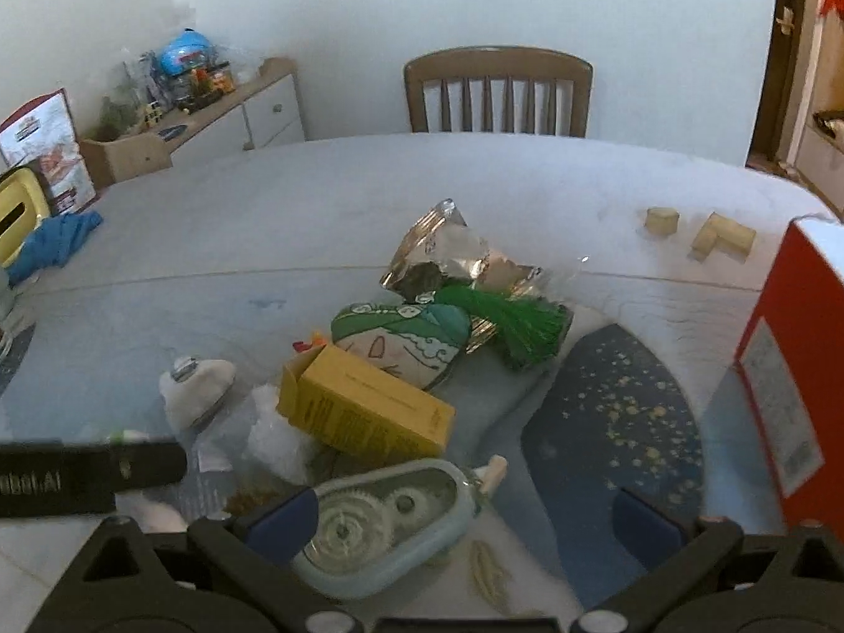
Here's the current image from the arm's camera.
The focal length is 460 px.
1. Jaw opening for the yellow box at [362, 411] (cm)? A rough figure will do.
roughly 4 cm
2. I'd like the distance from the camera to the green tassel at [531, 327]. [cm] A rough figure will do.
roughly 23 cm
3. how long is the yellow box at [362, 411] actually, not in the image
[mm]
roughly 81 mm
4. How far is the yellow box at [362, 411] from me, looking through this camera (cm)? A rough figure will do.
roughly 20 cm
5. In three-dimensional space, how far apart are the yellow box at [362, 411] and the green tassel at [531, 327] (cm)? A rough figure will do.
roughly 10 cm
